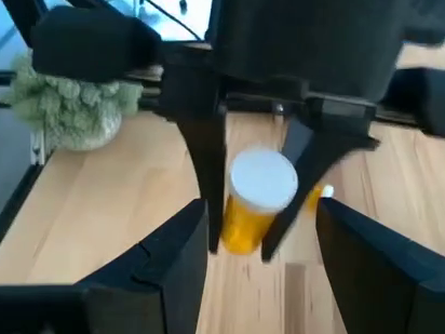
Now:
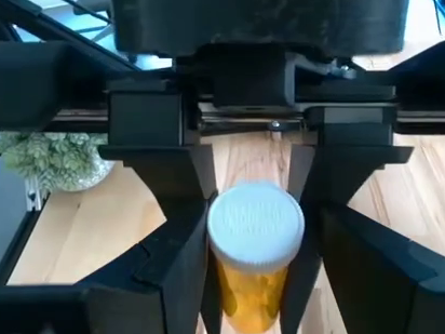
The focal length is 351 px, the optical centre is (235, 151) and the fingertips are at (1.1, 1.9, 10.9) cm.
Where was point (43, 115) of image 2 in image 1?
[119, 74]
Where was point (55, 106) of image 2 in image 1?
[127, 68]
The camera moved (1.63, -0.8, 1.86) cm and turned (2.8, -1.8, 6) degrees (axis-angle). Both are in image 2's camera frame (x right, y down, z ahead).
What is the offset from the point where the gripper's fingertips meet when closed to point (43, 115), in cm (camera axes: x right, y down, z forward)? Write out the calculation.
Match in image 1: (119, 74)
Lens distortion: small
Without the rotation = (119, 74) rotated by (-2.8, 1.8, -6) degrees = (126, 104)
Parallax in x = 126 − 43 = 83 px
Pixels from centre = 126 − 235 = -109 px
Depth = (focal length × move right − pixels from centre × move ahead) ÷ parallax = (351 × 1.63 − (-109) × 1.86) ÷ 83 = (572.13 − (-202.74)) ÷ 83 = 774.87 ÷ 83 = 9.3 cm
Right of the camera = (x − centre x) × depth ÷ focal length = (43 − 235) × 9.3 ÷ 351 = -5.1 cm
Down from the camera = (y − centre y) × depth ÷ focal length = (115 − 151) × 9.3 ÷ 351 = -1.0 cm
Offset = (right, down, depth) − fingertips = (-5.1, -1.0, 9.3) − (1.1, 1.9, 10.9) = (-6.2, -2.9, -1.6) cm
Between the fingers? no
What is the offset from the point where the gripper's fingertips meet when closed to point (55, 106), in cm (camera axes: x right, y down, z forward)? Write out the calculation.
Match in image 1: (127, 68)
Lens distortion: small
Without the rotation = (127, 68) rotated by (-2.8, 1.8, -6) degrees = (133, 97)
Parallax in x = 133 − 55 = 78 px
Pixels from centre = 133 − 235 = -102 px
Depth = (focal length × move right − pixels from centre × move ahead) ÷ parallax = (351 × 1.63 − (-102) × 1.86) ÷ 78 = (572.13 − (-189.72)) ÷ 78 = 761.85 ÷ 78 = 9.8 cm
Right of the camera = (x − centre x) × depth ÷ focal length = (55 − 235) × 9.8 ÷ 351 = -5.0 cm
Down from the camera = (y − centre y) × depth ÷ focal length = (106 − 151) × 9.8 ÷ 351 = -1.3 cm
Offset = (right, down, depth) − fingertips = (-5.0, -1.3, 9.8) − (1.1, 1.9, 10.9) = (-6.1, -3.2, -1.1) cm
Between the fingers? no
